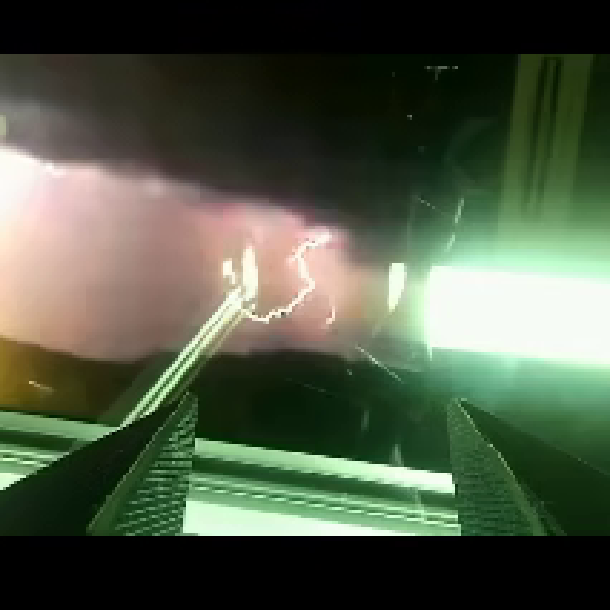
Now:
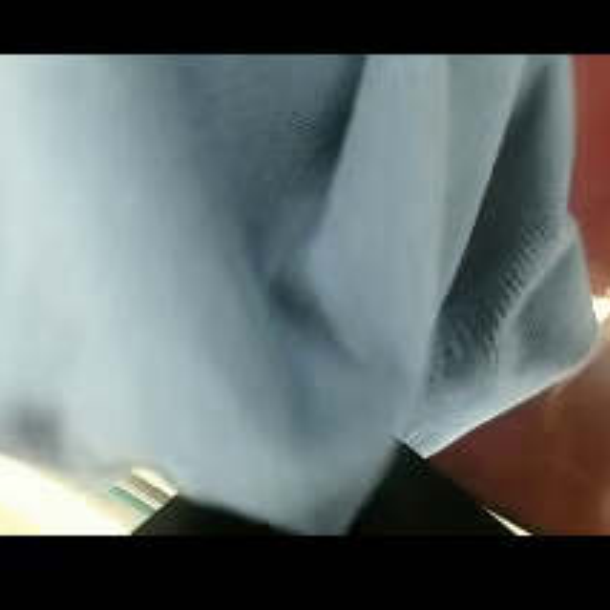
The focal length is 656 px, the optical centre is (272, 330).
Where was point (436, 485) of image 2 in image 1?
on the gripper
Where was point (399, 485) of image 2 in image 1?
on the gripper
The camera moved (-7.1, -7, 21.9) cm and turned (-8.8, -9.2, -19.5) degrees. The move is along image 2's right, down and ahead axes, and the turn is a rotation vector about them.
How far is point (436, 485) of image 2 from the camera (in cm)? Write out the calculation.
Match in image 1: it moves with the camera, so can't triangulate
Depth ~ 12.0 cm
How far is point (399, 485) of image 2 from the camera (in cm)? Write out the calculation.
Match in image 1: it moves with the camera, so can't triangulate
Depth ~ 11.8 cm
